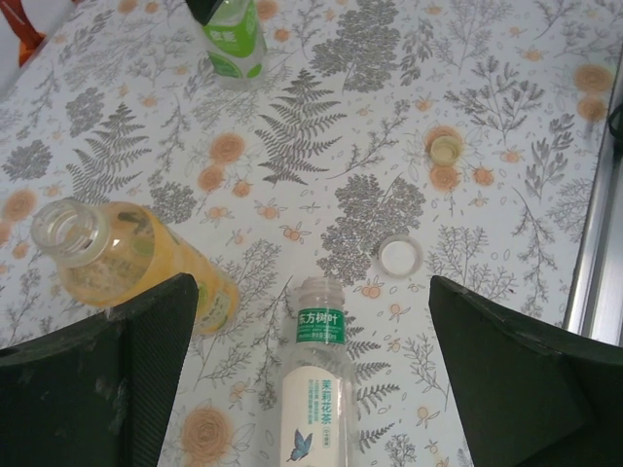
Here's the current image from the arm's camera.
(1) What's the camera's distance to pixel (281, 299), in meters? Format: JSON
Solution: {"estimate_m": 0.366}
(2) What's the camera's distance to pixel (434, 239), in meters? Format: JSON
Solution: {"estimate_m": 0.369}
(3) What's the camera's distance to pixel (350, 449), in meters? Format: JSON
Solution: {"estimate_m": 0.279}
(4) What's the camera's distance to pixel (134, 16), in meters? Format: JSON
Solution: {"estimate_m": 0.530}
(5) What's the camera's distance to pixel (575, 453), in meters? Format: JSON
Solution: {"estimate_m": 0.070}
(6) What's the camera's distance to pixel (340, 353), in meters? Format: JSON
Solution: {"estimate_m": 0.308}
